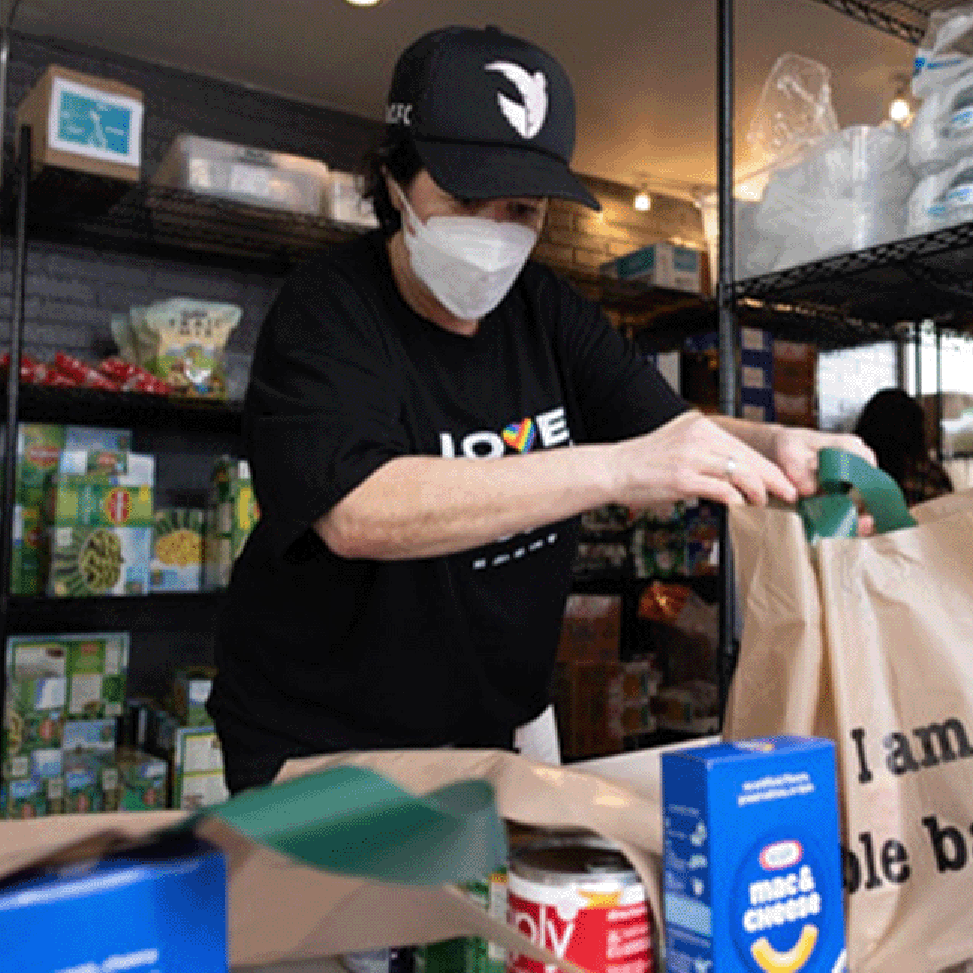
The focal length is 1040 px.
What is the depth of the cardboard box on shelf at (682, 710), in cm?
364.5
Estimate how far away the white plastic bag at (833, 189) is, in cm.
163.7
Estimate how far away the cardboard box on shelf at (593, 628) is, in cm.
355.5
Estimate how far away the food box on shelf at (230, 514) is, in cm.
275.8
